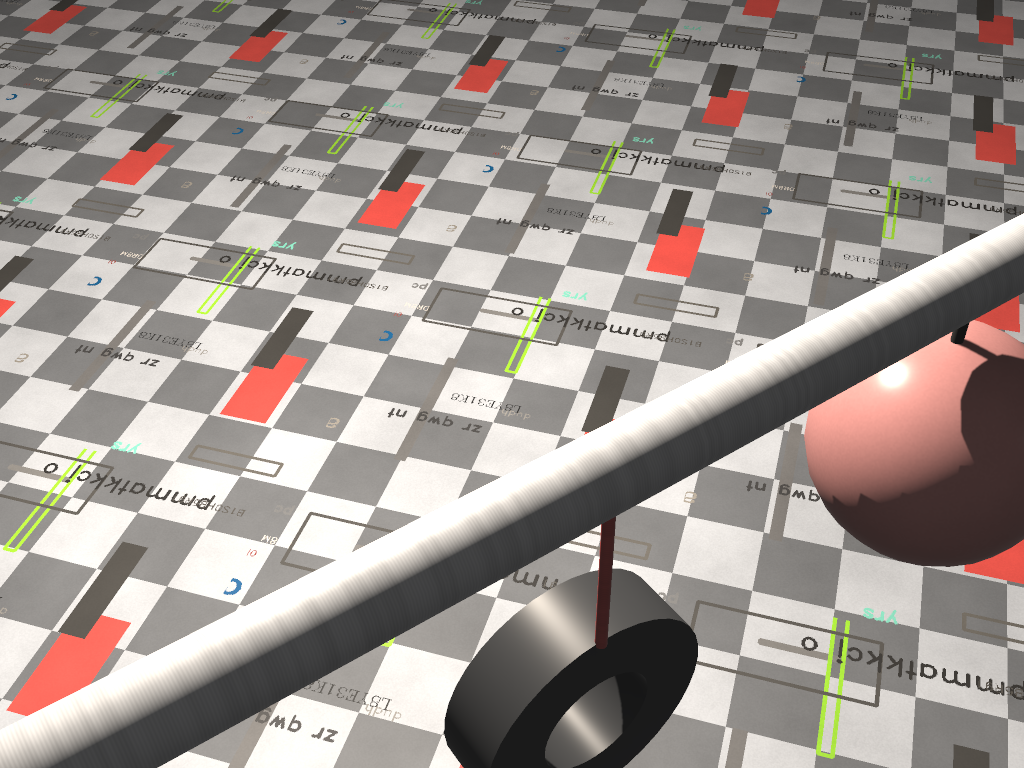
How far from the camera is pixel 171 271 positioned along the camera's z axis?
68.1 centimetres

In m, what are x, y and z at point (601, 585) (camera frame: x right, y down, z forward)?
(0.019, 0.044, 0.258)

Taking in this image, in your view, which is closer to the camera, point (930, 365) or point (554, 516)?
point (554, 516)

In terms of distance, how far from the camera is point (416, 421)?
584mm

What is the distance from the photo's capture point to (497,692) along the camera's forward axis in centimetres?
27.5

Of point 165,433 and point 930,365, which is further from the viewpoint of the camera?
point 165,433

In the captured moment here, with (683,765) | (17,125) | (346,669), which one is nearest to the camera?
(683,765)

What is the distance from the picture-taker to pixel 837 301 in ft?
2.141

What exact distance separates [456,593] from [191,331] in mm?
461

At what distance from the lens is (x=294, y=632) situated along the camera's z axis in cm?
19.8

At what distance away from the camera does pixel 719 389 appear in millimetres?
241

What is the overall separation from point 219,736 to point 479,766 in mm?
207

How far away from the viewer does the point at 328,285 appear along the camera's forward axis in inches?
26.35

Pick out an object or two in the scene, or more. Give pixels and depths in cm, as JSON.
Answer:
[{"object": "ball", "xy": [928, 452], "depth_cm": 28.5}]

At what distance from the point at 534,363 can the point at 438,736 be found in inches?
8.75

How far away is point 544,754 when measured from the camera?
28.8 centimetres

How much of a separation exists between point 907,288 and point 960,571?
0.284m

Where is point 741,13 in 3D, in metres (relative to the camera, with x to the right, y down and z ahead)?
(0.180, -0.290, 0.932)
